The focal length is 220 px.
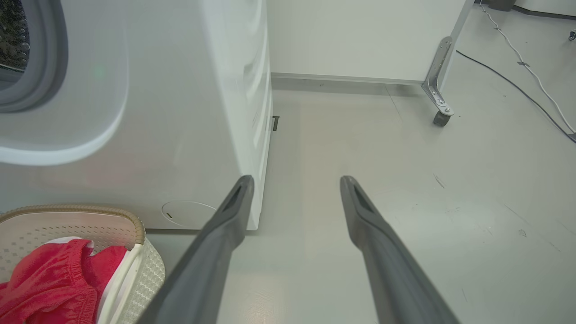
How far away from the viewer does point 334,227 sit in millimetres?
475

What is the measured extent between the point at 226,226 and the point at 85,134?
0.311 meters

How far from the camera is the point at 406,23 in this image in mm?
643

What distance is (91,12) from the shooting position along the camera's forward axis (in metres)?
0.179

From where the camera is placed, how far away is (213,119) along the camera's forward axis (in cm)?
23.6

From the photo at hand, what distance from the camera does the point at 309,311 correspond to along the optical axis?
36.9cm

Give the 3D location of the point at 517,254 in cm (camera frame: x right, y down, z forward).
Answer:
(48.1, 15.6, 43.0)

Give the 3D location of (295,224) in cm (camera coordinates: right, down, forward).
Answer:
(2.0, 9.9, 48.0)

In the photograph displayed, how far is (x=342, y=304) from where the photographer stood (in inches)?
14.79

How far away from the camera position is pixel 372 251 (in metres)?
0.073

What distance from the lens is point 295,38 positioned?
699mm

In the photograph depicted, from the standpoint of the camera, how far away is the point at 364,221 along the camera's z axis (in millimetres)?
83

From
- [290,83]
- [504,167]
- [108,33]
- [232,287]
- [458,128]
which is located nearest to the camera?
[108,33]

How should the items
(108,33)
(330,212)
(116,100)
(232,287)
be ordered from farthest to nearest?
(330,212)
(232,287)
(116,100)
(108,33)

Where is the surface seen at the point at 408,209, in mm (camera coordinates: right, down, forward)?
(284, 72, 505)

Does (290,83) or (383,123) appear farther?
(290,83)

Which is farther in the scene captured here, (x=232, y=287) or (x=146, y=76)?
(x=232, y=287)

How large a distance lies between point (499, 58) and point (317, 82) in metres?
1.135

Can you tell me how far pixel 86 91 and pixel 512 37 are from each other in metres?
2.396

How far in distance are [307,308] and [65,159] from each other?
420 millimetres

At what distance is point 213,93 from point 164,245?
355 millimetres

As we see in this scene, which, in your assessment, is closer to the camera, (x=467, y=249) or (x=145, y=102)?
(x=145, y=102)

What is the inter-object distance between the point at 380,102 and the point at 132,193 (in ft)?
2.714
